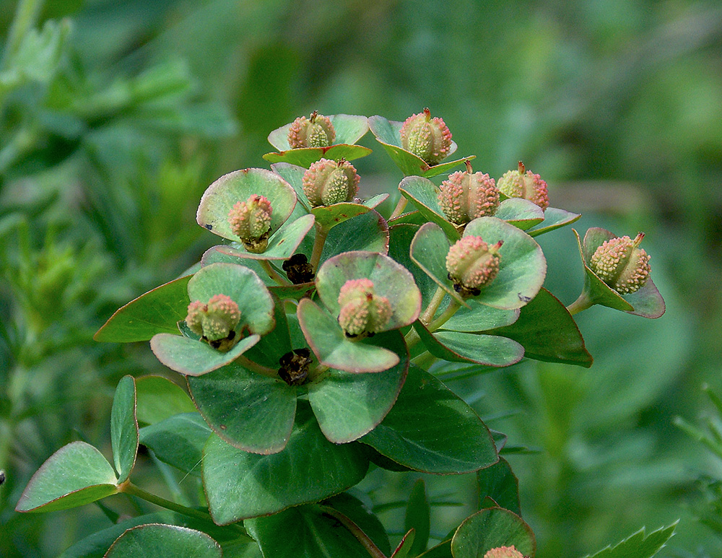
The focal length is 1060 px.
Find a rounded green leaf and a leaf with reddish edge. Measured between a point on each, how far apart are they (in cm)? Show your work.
Rounded green leaf: pixel (278, 473), depth: about 7.6 cm
Leaf with reddish edge: pixel (433, 429), depth: about 8.0 cm
Gap across the image: about 1.2 cm
Depth gap = 8.0 - 7.6 = 0.4 cm
Total distance = sqrt(gap across the image^2 + depth gap^2) = sqrt(1.2^2 + 0.4^2) = 1.3 cm
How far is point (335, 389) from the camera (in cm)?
7.7
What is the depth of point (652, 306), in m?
0.08
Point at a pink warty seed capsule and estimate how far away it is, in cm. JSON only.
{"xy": [468, 195], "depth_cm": 8.0}
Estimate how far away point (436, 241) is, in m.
0.08
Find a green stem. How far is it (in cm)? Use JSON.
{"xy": [318, 245], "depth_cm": 8.4}
